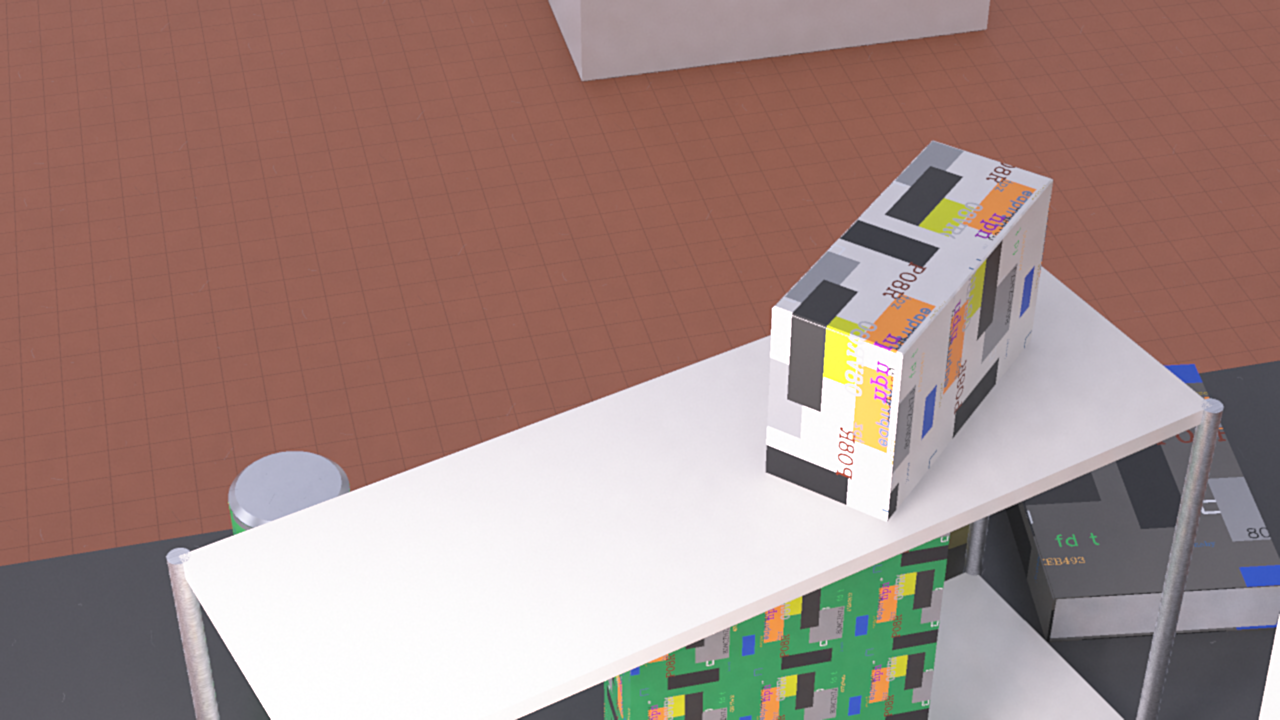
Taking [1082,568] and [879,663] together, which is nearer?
[879,663]

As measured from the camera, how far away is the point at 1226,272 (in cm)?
278.0

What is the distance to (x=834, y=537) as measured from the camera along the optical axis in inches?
39.72

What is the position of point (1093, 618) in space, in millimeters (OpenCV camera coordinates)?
(262, 150, 1294)

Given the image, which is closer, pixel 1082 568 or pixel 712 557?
pixel 712 557

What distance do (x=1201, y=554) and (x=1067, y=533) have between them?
0.078m

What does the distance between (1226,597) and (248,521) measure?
55.9 cm

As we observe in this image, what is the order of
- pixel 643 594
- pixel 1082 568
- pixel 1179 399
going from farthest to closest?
pixel 1082 568
pixel 1179 399
pixel 643 594

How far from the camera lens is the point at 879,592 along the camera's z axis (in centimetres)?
109.3

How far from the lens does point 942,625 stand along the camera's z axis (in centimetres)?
129.8

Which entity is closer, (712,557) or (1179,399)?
(712,557)

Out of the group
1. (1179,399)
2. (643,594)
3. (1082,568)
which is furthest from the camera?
(1082,568)

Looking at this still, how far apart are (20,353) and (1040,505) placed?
164.3cm

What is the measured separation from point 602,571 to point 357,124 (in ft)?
6.976

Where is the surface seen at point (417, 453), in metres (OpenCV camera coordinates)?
(-0.250, 0.105, 2.516)

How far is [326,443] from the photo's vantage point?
2.529m

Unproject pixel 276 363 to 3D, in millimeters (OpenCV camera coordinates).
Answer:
(-429, 4, 2641)

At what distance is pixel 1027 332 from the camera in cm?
110.9

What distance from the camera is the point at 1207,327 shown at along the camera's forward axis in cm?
269.3

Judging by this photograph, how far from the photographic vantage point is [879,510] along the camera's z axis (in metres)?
1.014

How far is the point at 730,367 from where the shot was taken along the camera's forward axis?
110.4 centimetres

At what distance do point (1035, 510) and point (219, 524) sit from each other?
1.294 m

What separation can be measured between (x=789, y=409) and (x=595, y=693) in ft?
1.055
